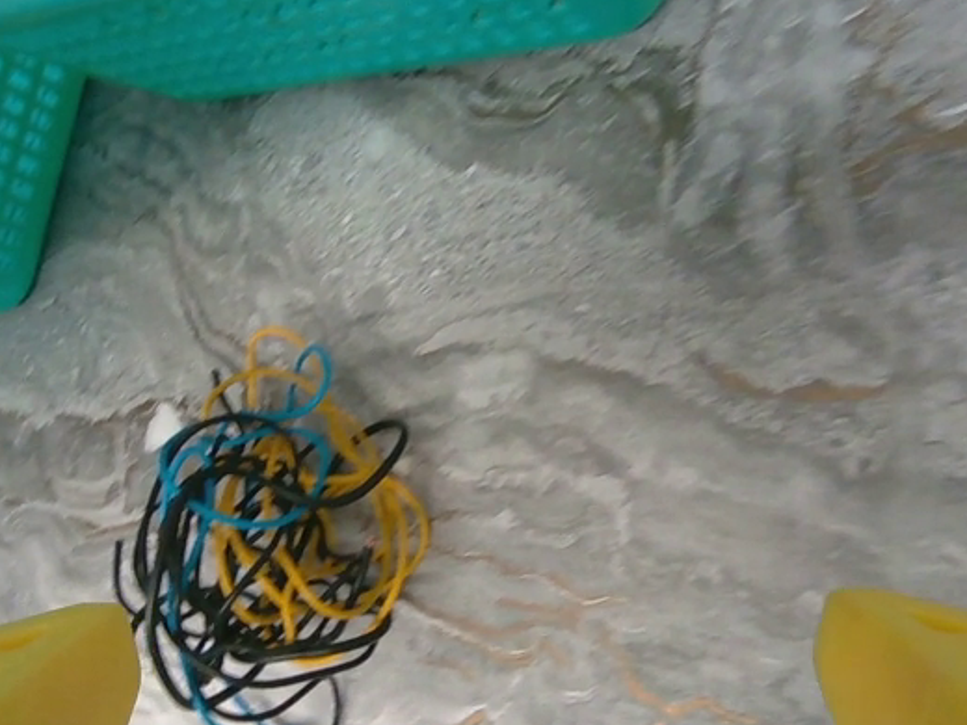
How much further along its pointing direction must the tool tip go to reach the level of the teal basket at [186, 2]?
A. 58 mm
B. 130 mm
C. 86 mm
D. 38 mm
B
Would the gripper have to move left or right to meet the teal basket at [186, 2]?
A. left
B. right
A
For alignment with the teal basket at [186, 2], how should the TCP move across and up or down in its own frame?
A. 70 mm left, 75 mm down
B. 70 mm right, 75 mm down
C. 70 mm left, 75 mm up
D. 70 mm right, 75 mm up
C
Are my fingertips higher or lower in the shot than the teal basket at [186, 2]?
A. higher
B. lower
B
